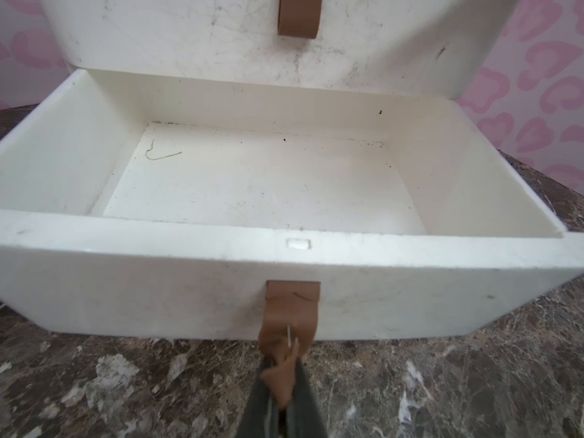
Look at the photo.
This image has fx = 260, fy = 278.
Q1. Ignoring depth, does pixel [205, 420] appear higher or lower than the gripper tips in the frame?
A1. lower

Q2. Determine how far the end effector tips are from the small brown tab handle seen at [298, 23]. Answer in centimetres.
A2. 14.8 cm

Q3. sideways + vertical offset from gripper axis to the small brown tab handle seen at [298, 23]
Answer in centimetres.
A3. 0.9 cm to the right, 11.3 cm up

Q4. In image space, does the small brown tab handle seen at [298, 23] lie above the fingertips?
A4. yes

